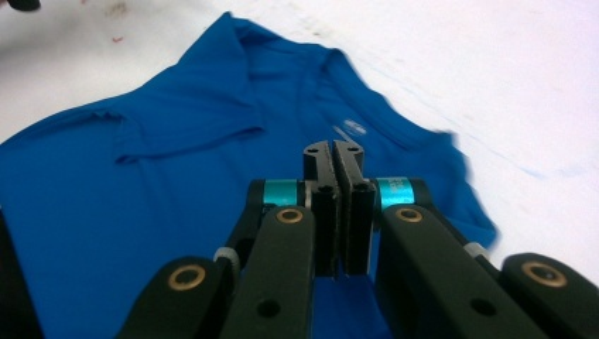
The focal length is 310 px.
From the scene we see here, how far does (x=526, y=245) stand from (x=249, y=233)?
0.618 ft

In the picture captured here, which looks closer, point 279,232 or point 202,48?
point 279,232

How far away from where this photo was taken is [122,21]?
334mm

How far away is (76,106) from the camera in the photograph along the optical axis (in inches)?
11.04

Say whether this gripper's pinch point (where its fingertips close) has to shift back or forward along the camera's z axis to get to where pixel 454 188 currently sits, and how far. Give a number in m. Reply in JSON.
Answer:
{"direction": "forward", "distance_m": 0.082}

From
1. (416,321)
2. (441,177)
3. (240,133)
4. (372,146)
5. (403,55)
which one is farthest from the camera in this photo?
(403,55)

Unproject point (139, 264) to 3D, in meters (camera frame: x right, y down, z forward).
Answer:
(-0.106, 0.064, 0.203)

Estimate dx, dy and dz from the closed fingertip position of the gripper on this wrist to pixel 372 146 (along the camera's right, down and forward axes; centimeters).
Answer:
(4.4, -2.3, 10.9)

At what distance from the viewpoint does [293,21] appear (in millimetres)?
305

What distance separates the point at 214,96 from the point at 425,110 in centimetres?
17.2

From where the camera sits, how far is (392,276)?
0.231ft

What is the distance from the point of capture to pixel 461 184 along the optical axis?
0.19 meters

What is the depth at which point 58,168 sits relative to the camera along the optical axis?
0.811 feet

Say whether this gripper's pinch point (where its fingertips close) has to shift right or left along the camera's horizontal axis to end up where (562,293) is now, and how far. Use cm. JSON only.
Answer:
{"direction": "right", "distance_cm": 3.6}

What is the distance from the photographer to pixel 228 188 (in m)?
0.22

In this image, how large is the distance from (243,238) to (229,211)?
14.1 centimetres

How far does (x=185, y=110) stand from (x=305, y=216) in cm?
21.4

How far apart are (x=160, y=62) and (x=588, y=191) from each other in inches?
14.03

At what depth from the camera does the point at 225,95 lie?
258 millimetres

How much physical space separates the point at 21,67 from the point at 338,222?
1.290 feet

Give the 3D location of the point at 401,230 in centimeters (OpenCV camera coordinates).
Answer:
(2.3, 1.4, 6.7)

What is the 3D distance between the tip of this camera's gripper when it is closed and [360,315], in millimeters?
101

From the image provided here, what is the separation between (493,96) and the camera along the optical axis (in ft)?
0.78

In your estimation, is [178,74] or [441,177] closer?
[441,177]

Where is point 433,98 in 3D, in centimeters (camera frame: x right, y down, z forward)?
(10.7, -5.7, 24.4)

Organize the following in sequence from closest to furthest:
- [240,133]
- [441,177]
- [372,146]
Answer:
[441,177]
[372,146]
[240,133]
